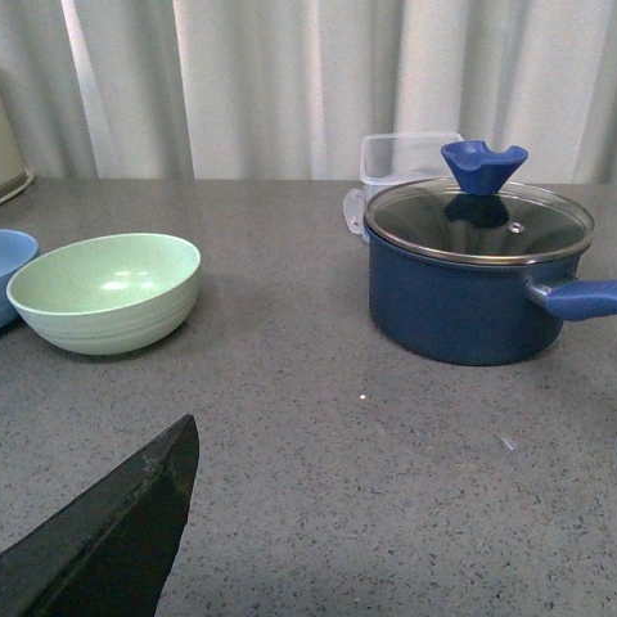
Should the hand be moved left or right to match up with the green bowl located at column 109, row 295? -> Left
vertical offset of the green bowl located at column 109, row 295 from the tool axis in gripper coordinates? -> Down: 137 mm
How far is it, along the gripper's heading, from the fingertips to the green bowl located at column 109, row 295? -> Roughly 315 mm
